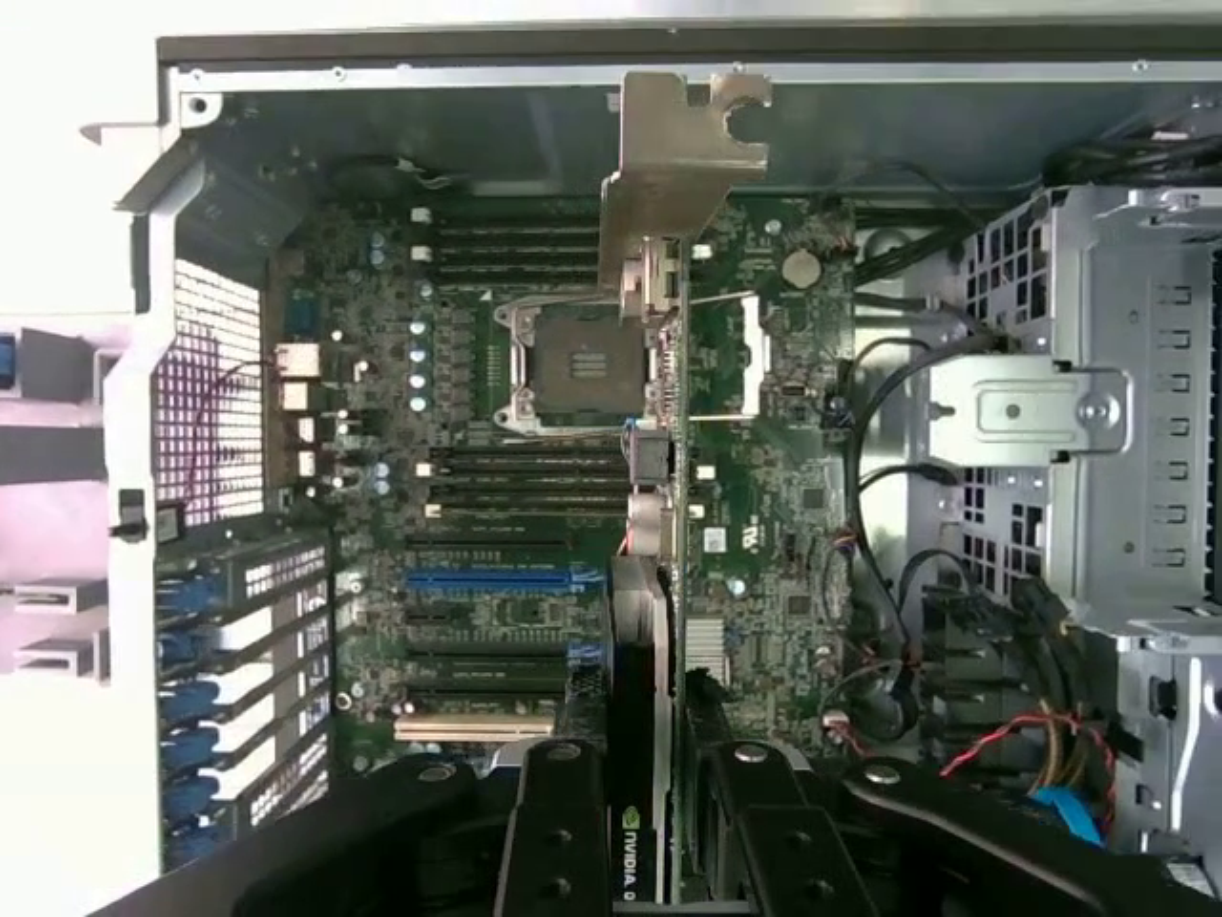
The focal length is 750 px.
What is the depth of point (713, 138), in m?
0.122
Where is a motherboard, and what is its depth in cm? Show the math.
Location: (472, 469)
Endpoints: (306, 490), (837, 456)
Size in the image = sqrt((837 - 306)**2 + (490 - 456)**2) = 532 px
True size ~ 28.9 cm
Distance = focal length * true size / size in the image = 750 * 28.9 / 532 = 40.7 cm
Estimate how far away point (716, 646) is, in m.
0.407
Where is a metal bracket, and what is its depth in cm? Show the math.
Location: (1003, 411)
Endpoints: (930, 411), (1129, 411)
Size in the image = 1129 - 930 = 199 px
True size ~ 8.7 cm
Distance = focal length * true size / size in the image = 750 * 8.7 / 199 = 32.8 cm
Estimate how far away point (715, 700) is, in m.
0.136
